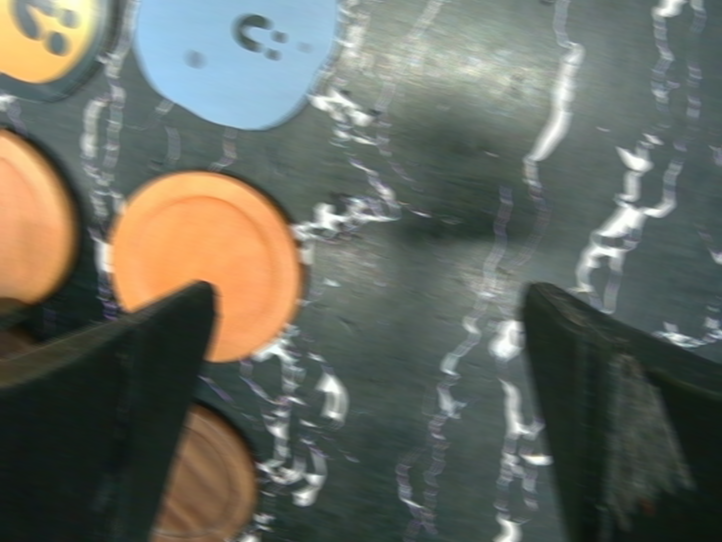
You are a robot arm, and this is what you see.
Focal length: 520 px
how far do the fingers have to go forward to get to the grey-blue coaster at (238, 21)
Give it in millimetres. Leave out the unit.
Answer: 121
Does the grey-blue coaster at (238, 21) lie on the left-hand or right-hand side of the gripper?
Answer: left
